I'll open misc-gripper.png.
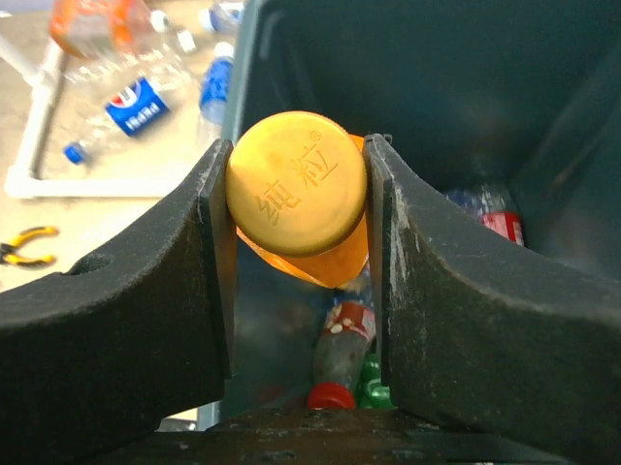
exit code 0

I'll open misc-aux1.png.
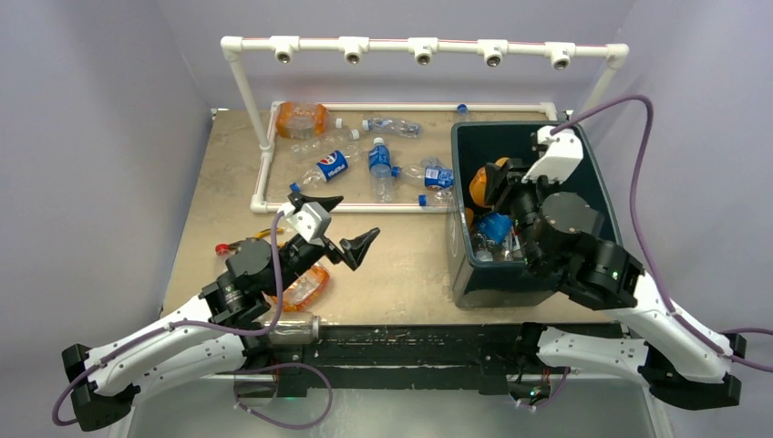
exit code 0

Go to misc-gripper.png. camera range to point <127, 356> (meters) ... 0.063
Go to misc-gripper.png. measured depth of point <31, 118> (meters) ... 0.587
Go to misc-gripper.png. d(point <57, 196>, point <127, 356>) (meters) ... 0.589
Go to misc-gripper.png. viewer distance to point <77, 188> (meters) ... 0.545
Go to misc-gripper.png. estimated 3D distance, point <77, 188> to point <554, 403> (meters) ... 0.608
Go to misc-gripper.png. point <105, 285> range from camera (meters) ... 0.063
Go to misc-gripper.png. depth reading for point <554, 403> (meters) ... 0.047
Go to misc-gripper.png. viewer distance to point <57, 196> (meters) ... 0.555
